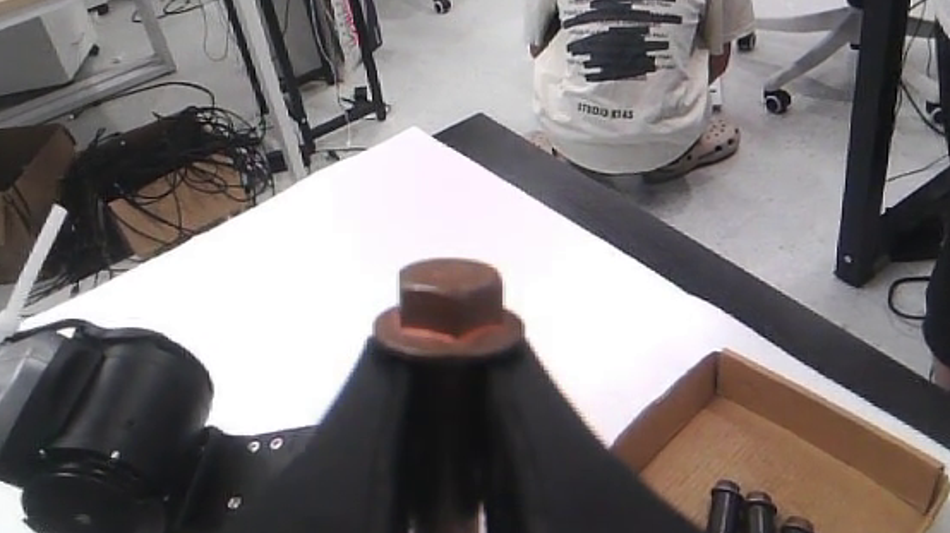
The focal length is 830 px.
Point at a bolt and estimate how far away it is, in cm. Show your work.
Location: (450, 304)
Endpoints: (449, 259), (449, 355)
Size in pixels = 355 - 259 = 96 px
Real size ≈ 1.3 cm
Depth = focal length × real size / size in pixels = 830 × 1.3 / 96 = 11.2 cm
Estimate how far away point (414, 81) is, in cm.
269.5
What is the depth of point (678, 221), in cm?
191.5
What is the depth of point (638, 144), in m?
1.800
